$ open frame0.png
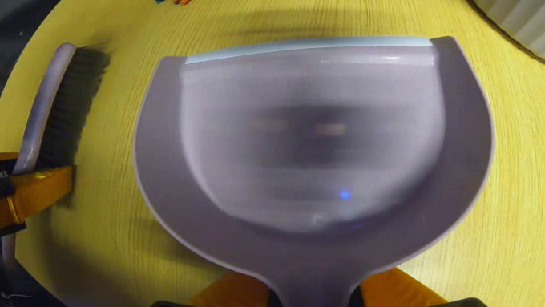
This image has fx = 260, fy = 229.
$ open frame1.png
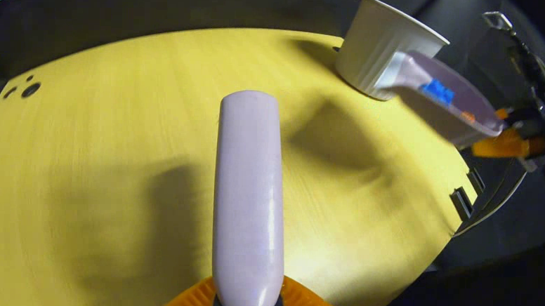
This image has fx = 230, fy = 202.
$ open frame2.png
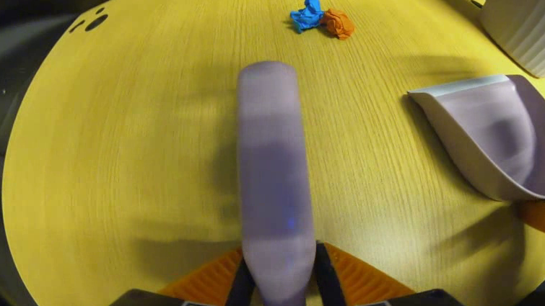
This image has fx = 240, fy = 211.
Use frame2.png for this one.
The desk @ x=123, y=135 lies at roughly 18.2 cm from the camera.
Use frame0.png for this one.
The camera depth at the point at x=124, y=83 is 19.5 cm.
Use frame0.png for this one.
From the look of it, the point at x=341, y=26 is 16.7 cm from the camera.
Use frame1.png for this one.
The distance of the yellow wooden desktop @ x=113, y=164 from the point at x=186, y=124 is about 11.0 cm.
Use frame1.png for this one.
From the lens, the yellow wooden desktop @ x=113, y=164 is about 21.9 cm away.
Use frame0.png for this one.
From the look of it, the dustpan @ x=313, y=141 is 14.6 cm from the camera.
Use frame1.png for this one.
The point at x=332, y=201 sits 26.3 cm from the camera.
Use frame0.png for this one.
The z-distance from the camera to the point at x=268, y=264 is 11.1 cm.
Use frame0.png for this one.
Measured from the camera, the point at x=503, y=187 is 11.7 cm away.
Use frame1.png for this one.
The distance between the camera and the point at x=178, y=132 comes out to 26.7 cm.
